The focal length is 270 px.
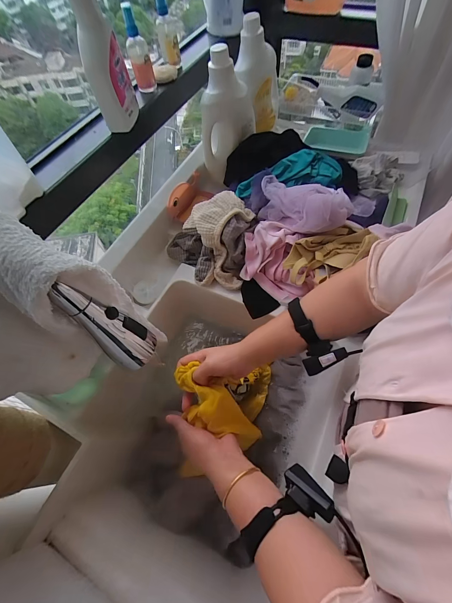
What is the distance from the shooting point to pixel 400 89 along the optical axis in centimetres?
71.6

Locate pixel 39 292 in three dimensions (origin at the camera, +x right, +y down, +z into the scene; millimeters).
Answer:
(-140, -6, 204)

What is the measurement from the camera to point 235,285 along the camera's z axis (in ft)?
2.010

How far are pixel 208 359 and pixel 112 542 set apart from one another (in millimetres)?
337

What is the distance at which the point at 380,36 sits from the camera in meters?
0.701

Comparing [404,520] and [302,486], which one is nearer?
[404,520]

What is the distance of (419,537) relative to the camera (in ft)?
0.567

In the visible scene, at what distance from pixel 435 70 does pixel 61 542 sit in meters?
1.236

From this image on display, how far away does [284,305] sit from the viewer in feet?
1.897

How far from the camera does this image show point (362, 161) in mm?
712

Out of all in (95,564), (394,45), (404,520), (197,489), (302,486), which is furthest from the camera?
(394,45)

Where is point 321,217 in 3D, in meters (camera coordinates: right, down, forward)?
(0.188, -0.165, 0.531)

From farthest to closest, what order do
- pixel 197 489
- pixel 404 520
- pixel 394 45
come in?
pixel 394 45 > pixel 197 489 > pixel 404 520

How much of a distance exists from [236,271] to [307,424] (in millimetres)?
370

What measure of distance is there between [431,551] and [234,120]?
79.0cm

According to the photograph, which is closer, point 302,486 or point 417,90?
point 302,486

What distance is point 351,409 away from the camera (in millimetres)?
385

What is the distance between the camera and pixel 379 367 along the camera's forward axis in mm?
277

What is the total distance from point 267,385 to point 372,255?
1.291 feet

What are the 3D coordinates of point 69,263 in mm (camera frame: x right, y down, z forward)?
(-124, -31, 215)

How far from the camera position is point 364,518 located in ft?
0.765

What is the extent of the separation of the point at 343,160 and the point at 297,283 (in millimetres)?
427

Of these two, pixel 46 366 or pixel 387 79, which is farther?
pixel 387 79
